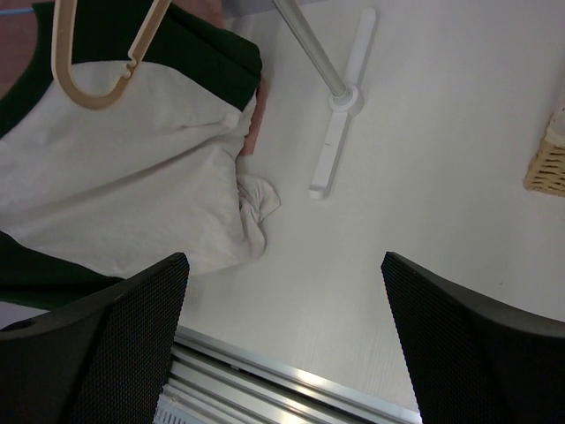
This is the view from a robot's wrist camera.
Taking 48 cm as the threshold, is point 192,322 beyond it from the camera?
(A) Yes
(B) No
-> (A)
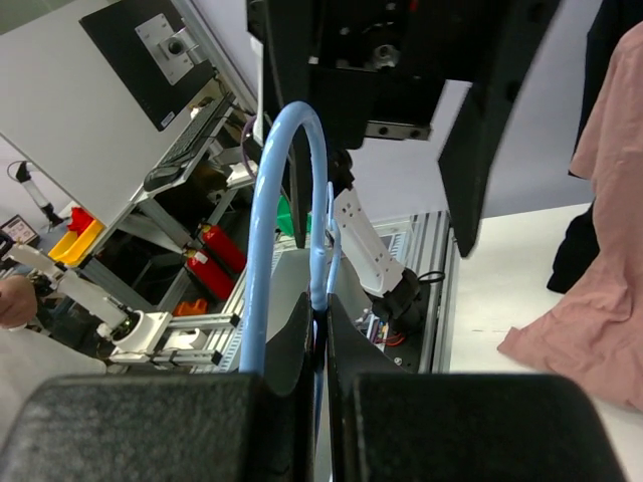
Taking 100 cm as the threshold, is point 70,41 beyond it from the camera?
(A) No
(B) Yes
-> (B)
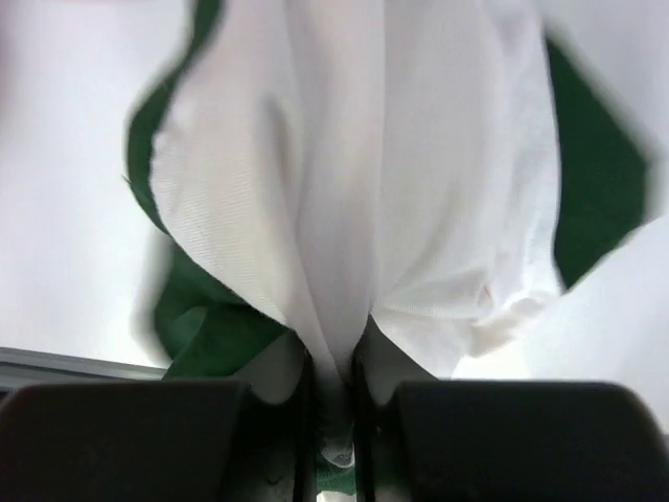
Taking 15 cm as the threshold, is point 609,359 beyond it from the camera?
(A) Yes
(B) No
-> (A)
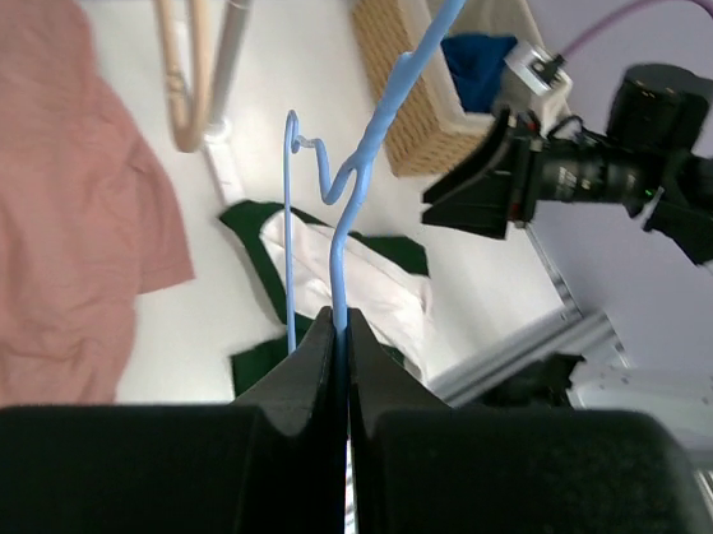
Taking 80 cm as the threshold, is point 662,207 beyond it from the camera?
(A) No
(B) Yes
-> (A)
